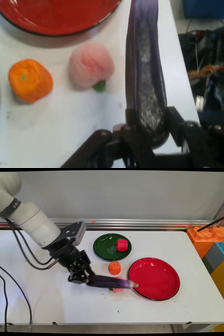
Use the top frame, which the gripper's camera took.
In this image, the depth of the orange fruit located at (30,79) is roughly 30.6 centimetres.
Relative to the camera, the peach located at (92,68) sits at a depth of 30.6 centimetres.
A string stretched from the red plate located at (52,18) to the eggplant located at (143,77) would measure 26.7 centimetres.
